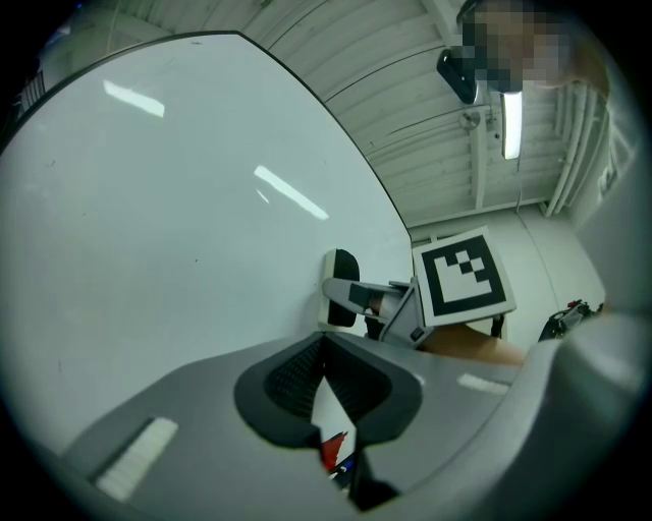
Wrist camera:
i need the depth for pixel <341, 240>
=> 10.7 inches.
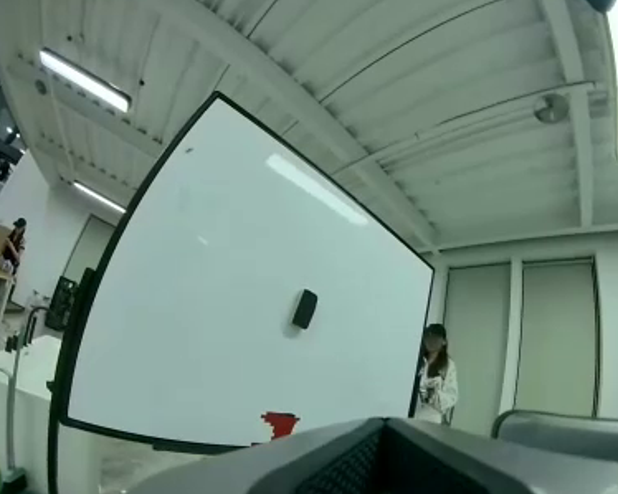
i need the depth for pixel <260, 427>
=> 21.5 inches.
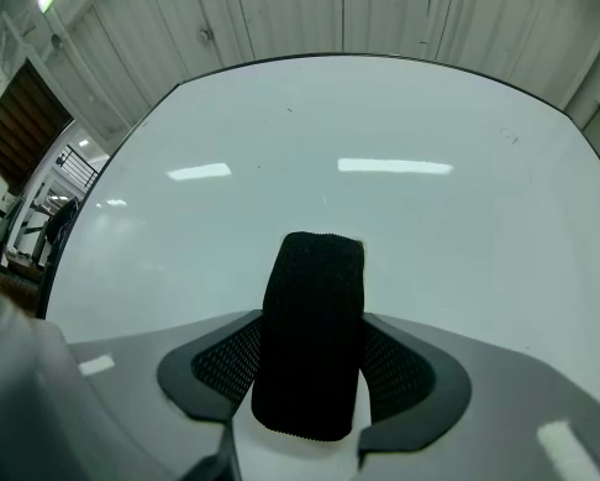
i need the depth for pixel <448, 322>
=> 3.9 inches.
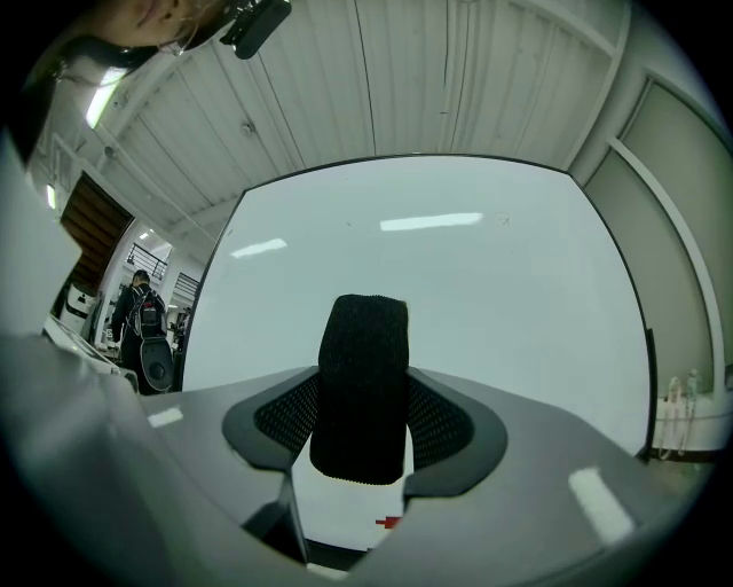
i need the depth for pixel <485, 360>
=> 8.2 inches.
